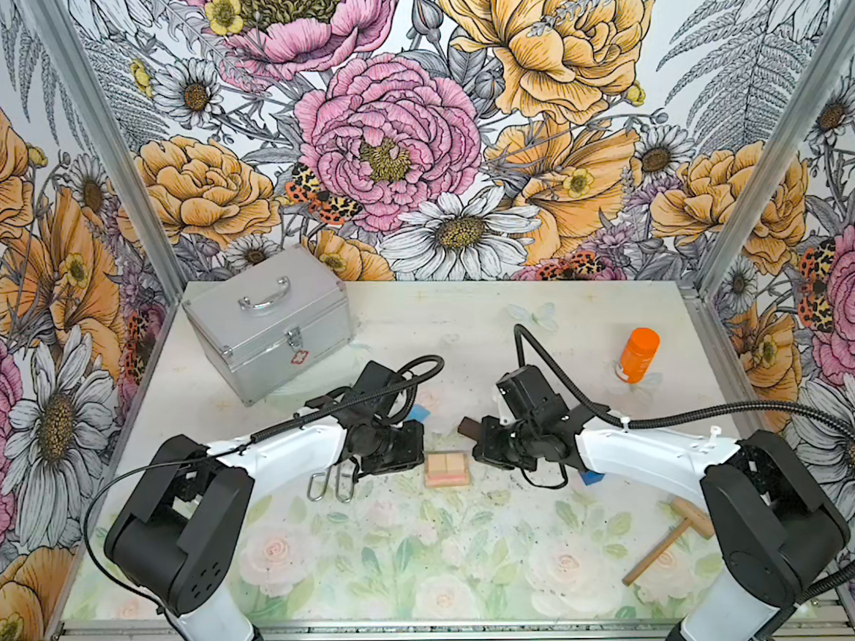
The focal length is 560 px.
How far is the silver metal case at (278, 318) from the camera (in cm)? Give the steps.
Real size ~ 21.5 cm
Edge pixels: (247, 269), (309, 368)
Apparent size = sqrt((309 - 247)**2 + (368 - 269)**2) = 117 px
Depth = focal length * real size / apparent size = 560 * 21.5 / 117 = 102.9 cm
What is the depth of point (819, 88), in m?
0.909
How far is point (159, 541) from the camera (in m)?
0.473
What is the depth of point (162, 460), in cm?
49.2
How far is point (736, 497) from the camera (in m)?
0.473
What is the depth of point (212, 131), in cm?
98.2
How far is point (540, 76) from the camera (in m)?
0.928
